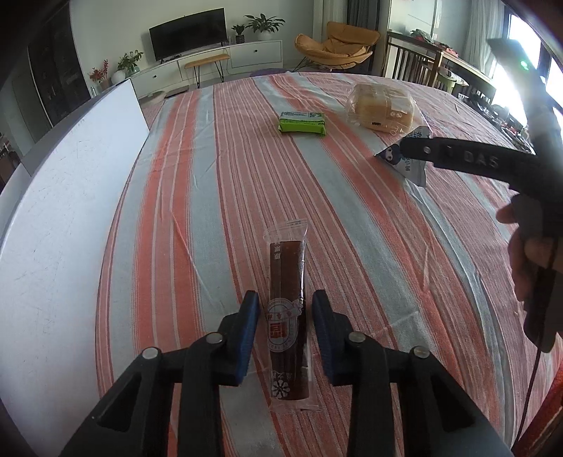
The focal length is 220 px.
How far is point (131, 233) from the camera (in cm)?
15.7
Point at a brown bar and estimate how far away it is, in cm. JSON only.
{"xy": [286, 315], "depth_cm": 10.8}
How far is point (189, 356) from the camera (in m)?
0.064
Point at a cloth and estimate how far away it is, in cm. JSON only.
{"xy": [413, 262], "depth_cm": 14.0}
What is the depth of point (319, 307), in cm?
10.0
